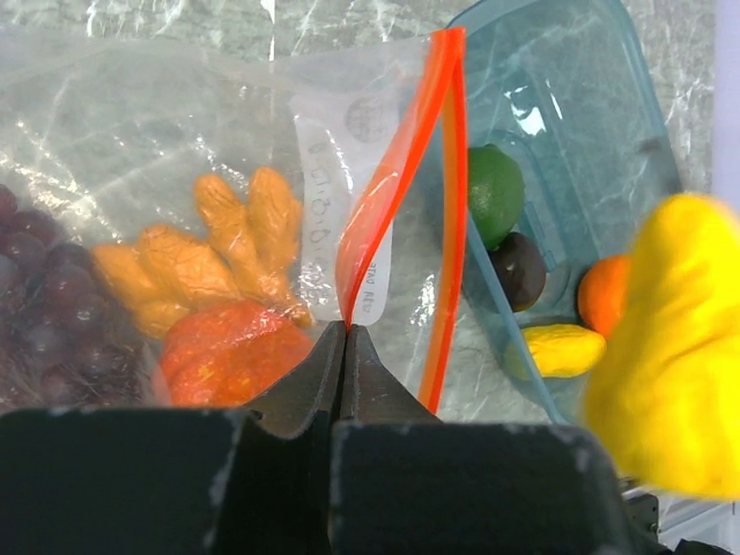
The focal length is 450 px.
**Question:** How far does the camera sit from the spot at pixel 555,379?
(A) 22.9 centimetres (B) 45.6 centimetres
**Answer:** B

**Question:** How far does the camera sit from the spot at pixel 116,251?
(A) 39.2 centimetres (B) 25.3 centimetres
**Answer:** B

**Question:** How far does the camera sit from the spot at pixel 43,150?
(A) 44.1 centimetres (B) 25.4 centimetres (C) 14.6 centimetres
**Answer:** B

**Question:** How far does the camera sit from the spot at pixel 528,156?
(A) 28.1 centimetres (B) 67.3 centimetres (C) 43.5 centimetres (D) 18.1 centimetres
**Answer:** C

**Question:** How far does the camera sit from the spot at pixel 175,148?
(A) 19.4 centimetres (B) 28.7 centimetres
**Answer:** B

